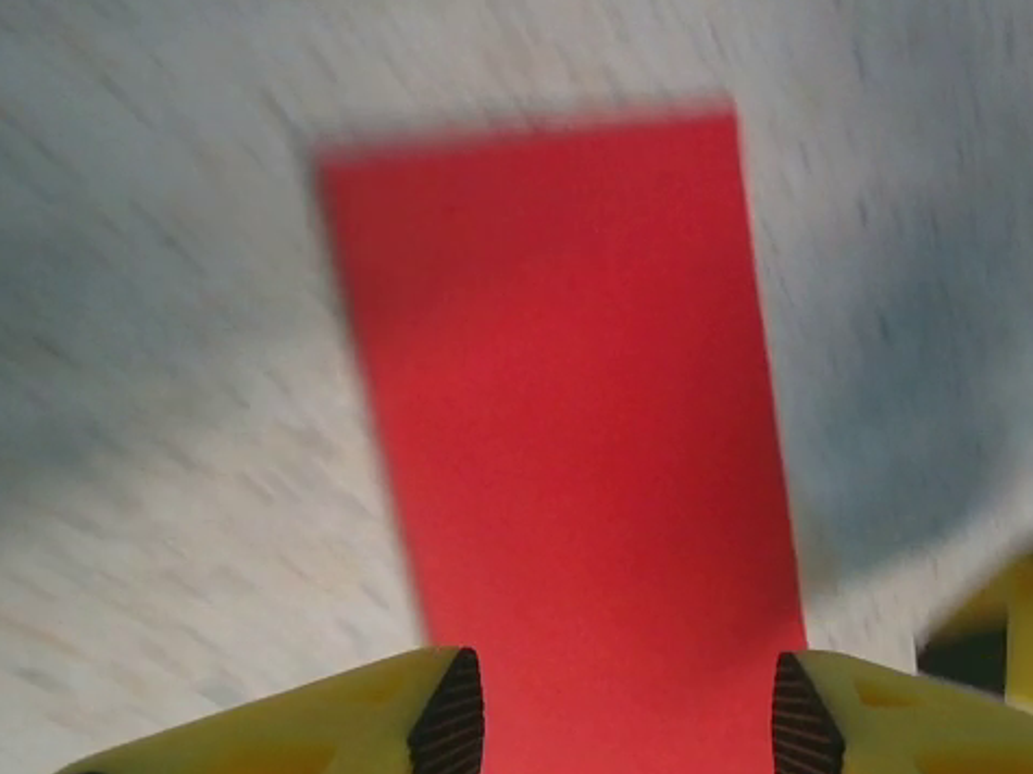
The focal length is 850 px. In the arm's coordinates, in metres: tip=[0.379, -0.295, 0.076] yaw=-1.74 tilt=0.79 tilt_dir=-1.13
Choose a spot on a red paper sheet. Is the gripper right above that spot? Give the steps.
Red paper sheet: pixel (555, 309)
Spot straight below the gripper: (389, 566)
Offset right in the image ≈ 0.033 m
Offset up in the image ≈ 0.043 m
Image right, in the arm's axes = (cos(yaw), sin(yaw)) = (cos(-1.74), sin(-1.74)) = (-0.168, -0.986)
Image up, in the arm's axes = (-sin(yaw), cos(yaw)) = (0.986, -0.168)
Move = offset right * image right + offset up * image up = 0.033 * (-0.168, -0.986) + 0.043 * (0.986, -0.168) = (0.037, -0.040) m
Goal = tip + move = (0.379, -0.295) + (0.037, -0.040) = (0.416, -0.335) m
Distance to move = sqrt(0.037^2 + (-0.040)^2) = 0.054 m
Lined up (within 0.02 m)? 0.054 >= 0.02, so no
